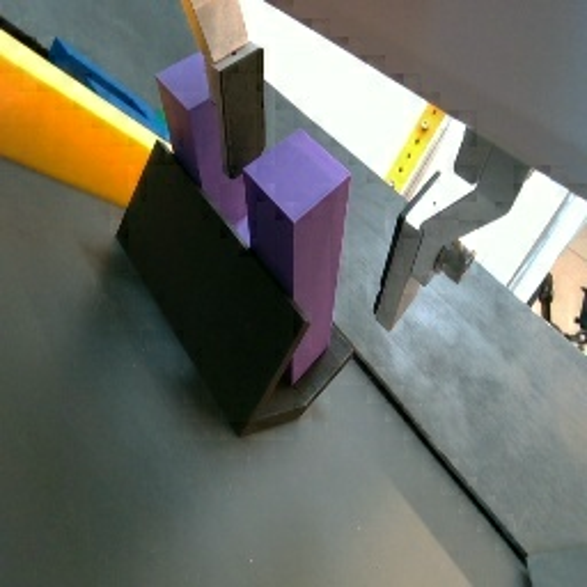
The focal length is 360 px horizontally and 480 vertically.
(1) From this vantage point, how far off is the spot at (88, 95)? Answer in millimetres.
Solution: 216 millimetres
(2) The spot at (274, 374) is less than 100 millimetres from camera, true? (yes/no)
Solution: no
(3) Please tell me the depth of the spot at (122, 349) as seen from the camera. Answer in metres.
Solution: 0.142 metres
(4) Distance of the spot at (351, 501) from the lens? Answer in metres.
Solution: 0.179 metres
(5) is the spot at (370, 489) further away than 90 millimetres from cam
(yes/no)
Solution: yes
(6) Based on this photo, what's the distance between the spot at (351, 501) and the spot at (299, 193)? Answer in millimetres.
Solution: 118 millimetres
